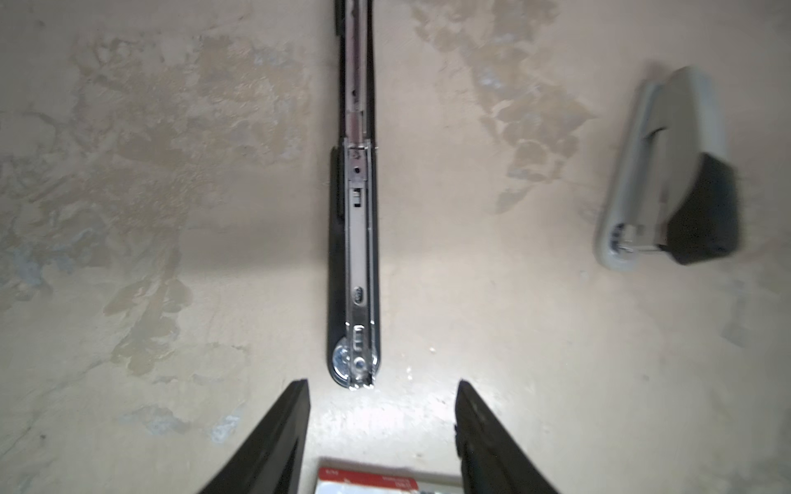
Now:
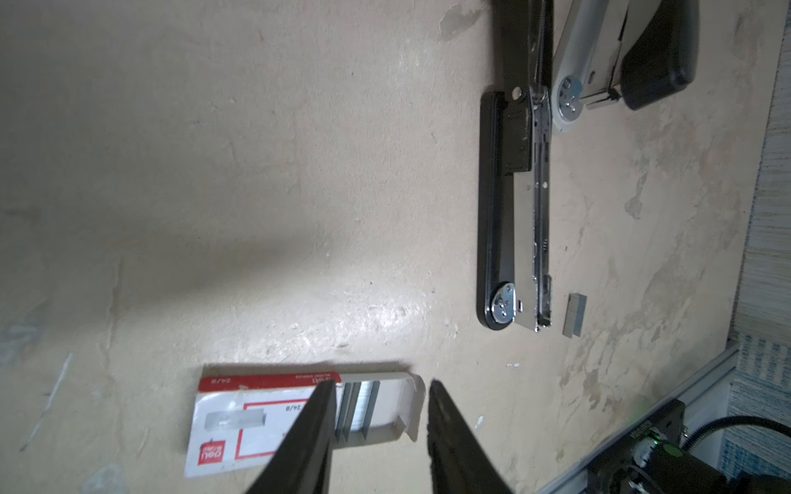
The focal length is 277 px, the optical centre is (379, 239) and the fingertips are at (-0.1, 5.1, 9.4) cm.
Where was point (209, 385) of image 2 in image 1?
[325, 474]
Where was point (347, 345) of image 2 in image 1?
[423, 455]
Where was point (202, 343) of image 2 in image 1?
[321, 440]
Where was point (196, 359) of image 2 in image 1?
[317, 451]
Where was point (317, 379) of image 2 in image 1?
[399, 483]
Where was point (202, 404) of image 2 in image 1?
[321, 490]
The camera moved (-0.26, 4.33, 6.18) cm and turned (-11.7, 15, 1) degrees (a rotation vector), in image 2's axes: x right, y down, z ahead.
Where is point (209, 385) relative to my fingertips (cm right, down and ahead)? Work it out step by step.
In image 1: (325, 474)
Lens distortion: small
Corrected for the turn = (325, 474) rotated by (11.7, -15, -1) degrees = (261, 405)
Parallax in x = 261 - 209 = 52 px
Pixels from centre = 261 - 379 = -118 px
Depth = (focal length × move right - pixels from centre × move ahead) / parallax = (277 × (-0.26) - (-118) × 6.18) / 52 = (-72.02 - (-729.24)) / 52 = 657.22 / 52 = 12.6 cm
Right of the camera ≈ -7.7 cm
Down from the camera ≈ 6.2 cm
From the fingertips = (right, down, depth) - fingertips = (-7.7, 6.2, 12.6) - (-0.1, 5.1, 9.4) = (-7.6, 1.1, 3.2) cm
Between the fingers? no
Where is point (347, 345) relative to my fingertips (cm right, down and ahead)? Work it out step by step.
In image 1: (423, 455)
Lens distortion: small, but non-square pixels can throw off triangulation
Depth by eye ≈ 16.2 cm
Right of the camera ≈ -1.9 cm
Down from the camera ≈ 5.8 cm
From the fingertips = (right, down, depth) - fingertips = (-1.9, 5.8, 16.2) - (-0.1, 5.1, 9.4) = (-1.8, 0.7, 6.8) cm
Between the fingers? no
